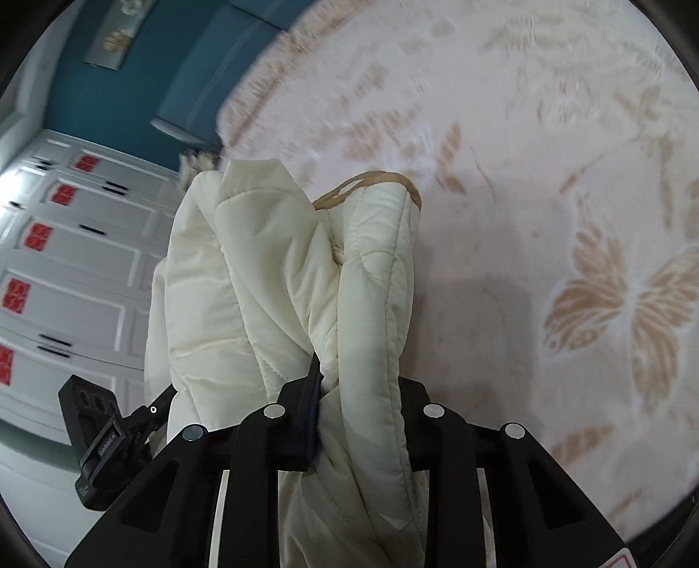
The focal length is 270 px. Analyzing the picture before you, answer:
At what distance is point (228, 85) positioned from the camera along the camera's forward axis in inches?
44.80

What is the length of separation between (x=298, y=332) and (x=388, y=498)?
7.2cm

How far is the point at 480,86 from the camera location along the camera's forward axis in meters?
0.19

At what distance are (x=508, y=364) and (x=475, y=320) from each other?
37 millimetres

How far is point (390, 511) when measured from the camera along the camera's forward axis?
6.1cm

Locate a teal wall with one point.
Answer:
[130, 88]

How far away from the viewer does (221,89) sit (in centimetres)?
115.0

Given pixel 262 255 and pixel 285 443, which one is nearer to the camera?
pixel 285 443

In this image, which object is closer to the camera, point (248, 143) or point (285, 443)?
point (285, 443)

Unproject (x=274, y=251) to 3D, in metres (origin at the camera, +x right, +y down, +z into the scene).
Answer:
(-0.031, -0.017, 0.107)

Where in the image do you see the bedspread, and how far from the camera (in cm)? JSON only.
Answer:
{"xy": [546, 175], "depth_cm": 13.9}

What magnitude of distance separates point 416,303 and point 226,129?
4.728 feet

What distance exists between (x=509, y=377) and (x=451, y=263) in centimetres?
9.0

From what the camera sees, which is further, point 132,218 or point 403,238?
point 132,218

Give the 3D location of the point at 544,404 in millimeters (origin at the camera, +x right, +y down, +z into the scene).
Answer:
(108, 62, 114)

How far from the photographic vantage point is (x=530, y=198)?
5.79 inches

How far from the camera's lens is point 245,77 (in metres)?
1.01

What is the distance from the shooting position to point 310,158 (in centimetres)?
41.1

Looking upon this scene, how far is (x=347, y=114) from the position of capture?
367 millimetres
